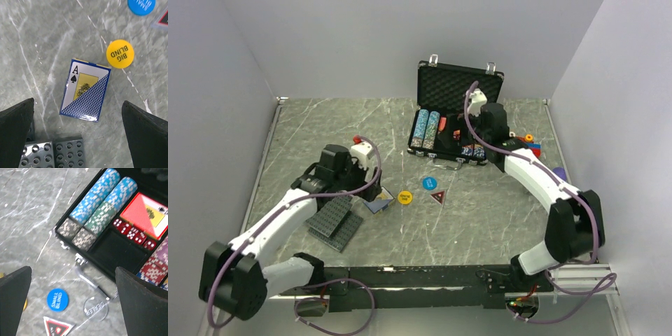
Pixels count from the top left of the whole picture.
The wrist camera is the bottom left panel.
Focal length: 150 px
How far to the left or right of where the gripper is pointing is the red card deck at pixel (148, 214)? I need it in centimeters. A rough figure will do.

15 centimeters right

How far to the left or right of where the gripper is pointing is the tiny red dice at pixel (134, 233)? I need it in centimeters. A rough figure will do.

12 centimeters right

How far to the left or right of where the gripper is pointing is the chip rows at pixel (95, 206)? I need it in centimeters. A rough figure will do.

4 centimeters right

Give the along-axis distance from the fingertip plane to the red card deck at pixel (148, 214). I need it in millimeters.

172 millimeters

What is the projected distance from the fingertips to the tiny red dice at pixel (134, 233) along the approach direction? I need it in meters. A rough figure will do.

0.14 meters

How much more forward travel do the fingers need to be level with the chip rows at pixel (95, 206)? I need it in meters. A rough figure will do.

0.21 meters

